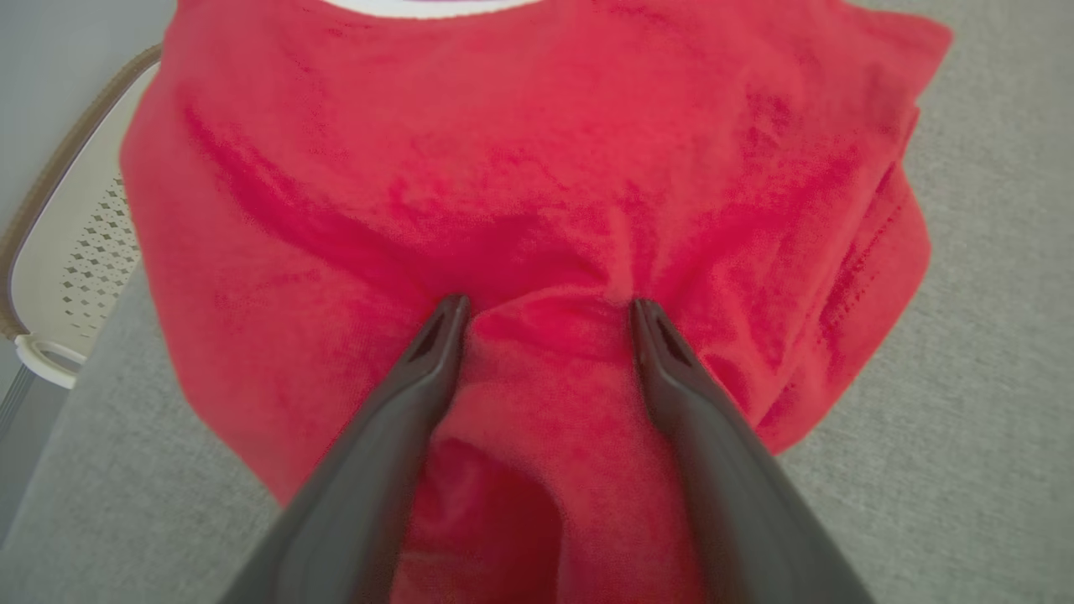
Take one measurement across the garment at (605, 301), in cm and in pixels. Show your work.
True span ~ 20.0 cm
Edges: (155, 301), (908, 301)
Span in pixels = 908 - 155 = 753 px
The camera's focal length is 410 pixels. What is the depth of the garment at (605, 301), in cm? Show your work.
Distance = focal length * true span / span in pixels = 410 * 20.0 / 753 = 10.9 cm
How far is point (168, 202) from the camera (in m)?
0.105
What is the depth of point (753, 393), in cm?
9.9
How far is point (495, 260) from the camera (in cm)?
11.0
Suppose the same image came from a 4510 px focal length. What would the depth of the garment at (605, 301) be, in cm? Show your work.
Distance = focal length * true span / span in pixels = 4510 * 20.0 / 753 = 119.8 cm
